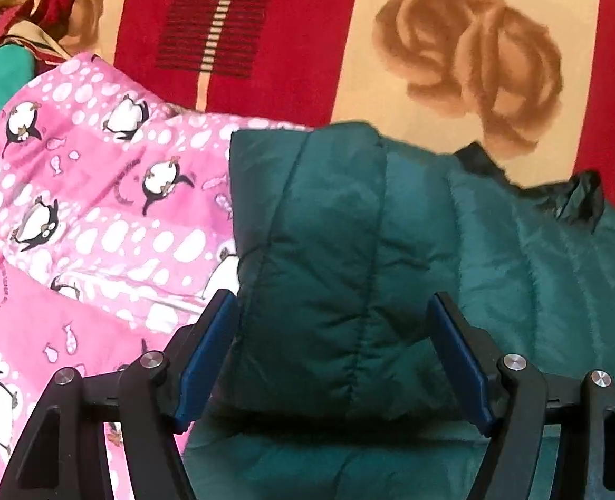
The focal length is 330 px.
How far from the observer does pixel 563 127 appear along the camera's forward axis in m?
0.24

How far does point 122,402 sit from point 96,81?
326 millimetres

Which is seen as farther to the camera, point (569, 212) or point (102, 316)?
point (569, 212)

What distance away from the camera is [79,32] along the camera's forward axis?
0.27m

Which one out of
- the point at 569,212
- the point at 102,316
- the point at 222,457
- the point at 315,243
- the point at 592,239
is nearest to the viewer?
the point at 222,457

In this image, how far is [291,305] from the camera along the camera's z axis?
0.448 feet

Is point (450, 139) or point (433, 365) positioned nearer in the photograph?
point (433, 365)

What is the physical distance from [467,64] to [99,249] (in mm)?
336

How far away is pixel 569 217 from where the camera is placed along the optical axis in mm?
229

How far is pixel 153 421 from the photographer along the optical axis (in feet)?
0.19

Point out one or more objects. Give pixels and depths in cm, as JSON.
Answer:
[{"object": "pink penguin quilt", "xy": [61, 231], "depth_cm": 19.4}, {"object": "green padded jacket", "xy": [351, 252], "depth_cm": 15.5}]

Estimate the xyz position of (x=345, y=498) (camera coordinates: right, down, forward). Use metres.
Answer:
(0.014, 0.108, 0.110)

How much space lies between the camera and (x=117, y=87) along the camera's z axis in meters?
0.26

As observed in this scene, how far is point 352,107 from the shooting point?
27.4cm

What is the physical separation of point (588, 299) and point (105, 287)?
1.015 ft

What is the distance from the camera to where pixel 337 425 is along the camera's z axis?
127mm

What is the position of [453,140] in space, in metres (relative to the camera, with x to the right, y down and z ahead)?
(0.135, -0.100, 0.268)
